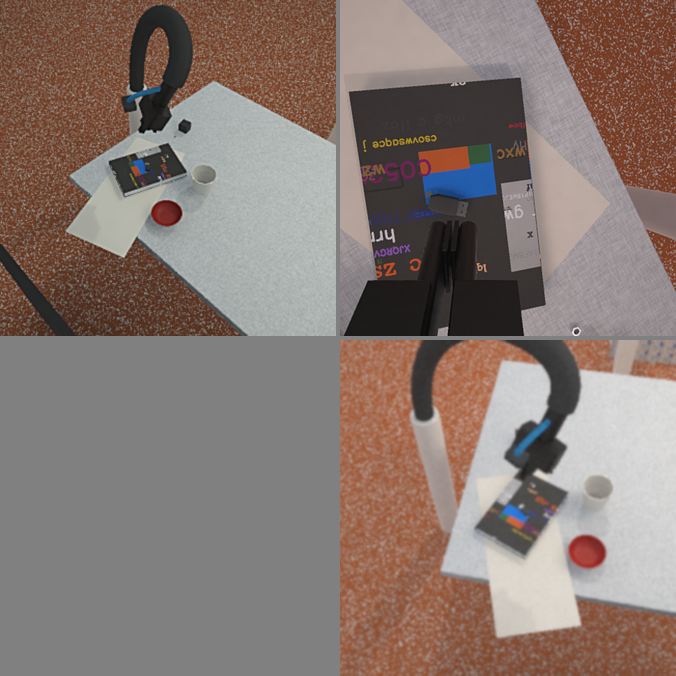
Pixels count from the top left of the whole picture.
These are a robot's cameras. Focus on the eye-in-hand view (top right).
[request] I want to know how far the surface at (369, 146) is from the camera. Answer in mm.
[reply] 260
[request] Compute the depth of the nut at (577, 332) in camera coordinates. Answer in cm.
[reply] 33.9
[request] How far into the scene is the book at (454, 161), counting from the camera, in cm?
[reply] 27.8
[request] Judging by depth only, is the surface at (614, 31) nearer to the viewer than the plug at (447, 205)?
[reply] Nope
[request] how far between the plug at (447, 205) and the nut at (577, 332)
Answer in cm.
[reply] 21.3
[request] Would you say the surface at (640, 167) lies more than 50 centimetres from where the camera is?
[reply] Yep
